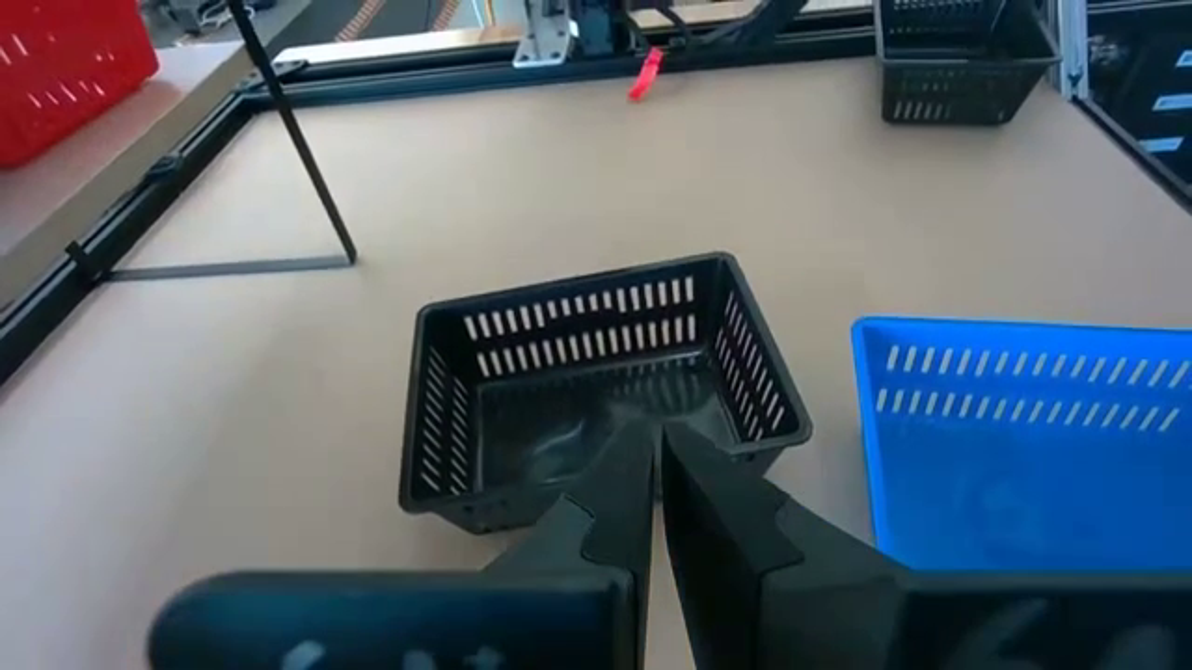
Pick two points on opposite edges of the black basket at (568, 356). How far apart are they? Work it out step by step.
Actual span ~ 15.6 cm
Edges: (407, 428), (780, 358)
Span in the image = sqrt((780 - 407)**2 + (428 - 358)**2) = 380 px
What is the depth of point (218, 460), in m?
0.316
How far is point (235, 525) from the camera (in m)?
0.288
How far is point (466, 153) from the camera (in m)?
0.511
